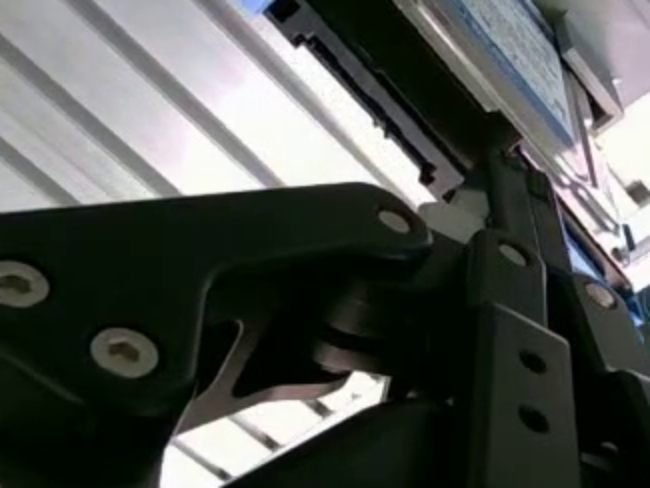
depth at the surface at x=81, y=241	89 millimeters
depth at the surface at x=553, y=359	91 millimeters
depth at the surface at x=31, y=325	78 millimeters
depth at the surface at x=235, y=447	445 millimeters
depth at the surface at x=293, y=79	329 millimeters
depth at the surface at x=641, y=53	288 millimeters
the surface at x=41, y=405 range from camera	74 millimeters
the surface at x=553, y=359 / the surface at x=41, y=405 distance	55 millimeters
